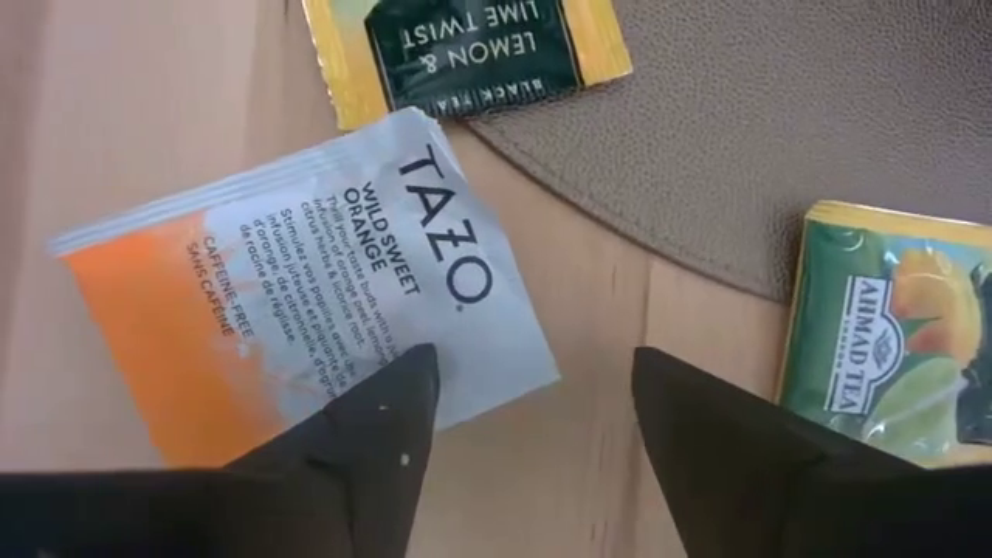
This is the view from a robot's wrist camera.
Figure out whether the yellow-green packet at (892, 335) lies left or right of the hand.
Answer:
Right
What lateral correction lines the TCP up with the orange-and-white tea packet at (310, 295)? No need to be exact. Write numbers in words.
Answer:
Left: five centimetres
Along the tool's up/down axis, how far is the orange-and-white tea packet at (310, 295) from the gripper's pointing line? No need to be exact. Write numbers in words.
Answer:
Up: two centimetres
